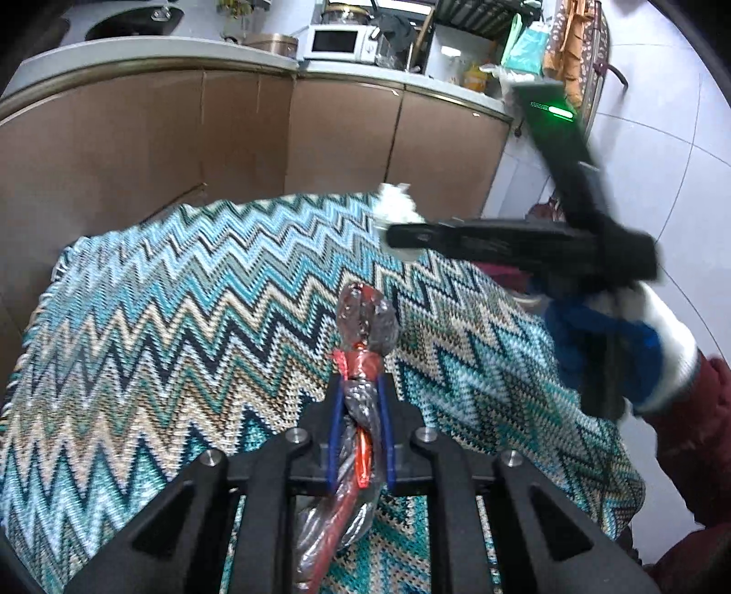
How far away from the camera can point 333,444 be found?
0.077 metres

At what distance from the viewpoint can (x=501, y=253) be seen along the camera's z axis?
0.112 metres

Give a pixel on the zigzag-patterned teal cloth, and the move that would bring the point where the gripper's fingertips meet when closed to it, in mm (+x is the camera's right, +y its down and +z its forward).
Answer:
[183, 320], offset (-161, -23, 87)

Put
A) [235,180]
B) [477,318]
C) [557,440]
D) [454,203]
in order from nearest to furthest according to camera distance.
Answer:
[557,440], [477,318], [235,180], [454,203]

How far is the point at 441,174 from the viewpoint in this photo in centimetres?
104.8

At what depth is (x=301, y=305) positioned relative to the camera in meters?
0.259

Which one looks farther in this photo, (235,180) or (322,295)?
(235,180)

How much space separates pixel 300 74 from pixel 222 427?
122.7 centimetres

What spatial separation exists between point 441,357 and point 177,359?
8.83 inches

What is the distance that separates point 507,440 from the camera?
0.603ft

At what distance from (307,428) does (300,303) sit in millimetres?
186

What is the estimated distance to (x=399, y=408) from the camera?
0.095m

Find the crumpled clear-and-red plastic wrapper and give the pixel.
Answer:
(363, 338)

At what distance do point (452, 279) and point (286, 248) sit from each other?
206 mm

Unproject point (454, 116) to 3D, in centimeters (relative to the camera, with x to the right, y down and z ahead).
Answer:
(36.5, -75.0, 87.3)

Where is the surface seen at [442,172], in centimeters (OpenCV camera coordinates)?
(33.9, -56.5, 104.2)

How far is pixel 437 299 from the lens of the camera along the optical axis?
0.301 meters

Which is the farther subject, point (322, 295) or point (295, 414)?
point (322, 295)

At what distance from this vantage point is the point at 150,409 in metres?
0.151
